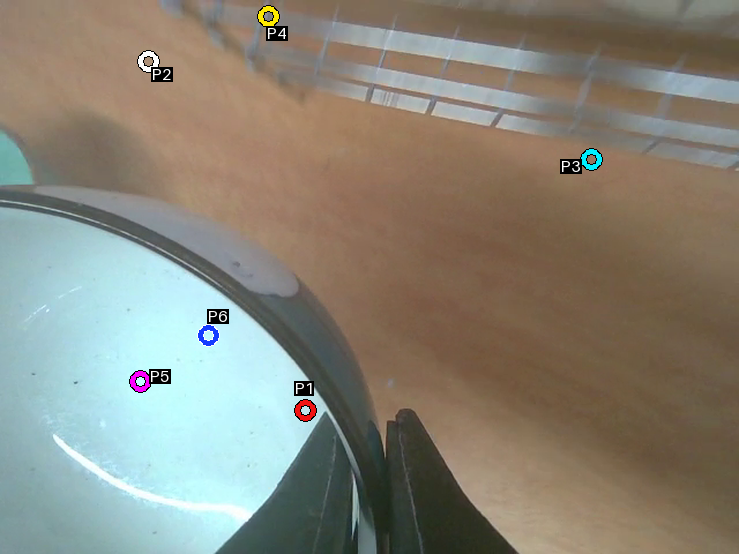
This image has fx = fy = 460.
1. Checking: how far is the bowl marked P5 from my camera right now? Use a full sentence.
The bowl marked P5 is at a depth of 0.112 metres.
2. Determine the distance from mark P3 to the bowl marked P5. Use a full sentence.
Going straight from mark P3 to the bowl marked P5 covers 0.199 metres.
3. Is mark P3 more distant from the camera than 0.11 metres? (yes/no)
Yes
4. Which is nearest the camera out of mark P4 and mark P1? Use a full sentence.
Between mark P4 and mark P1, the one more in the foreground is mark P1.
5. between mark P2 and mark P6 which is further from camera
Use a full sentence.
From the camera's viewpoint, the farther of mark P2 and mark P6 is mark P2.
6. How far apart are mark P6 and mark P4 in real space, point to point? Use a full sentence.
Mark P6 and mark P4 sit about 0.233 metres from each other.
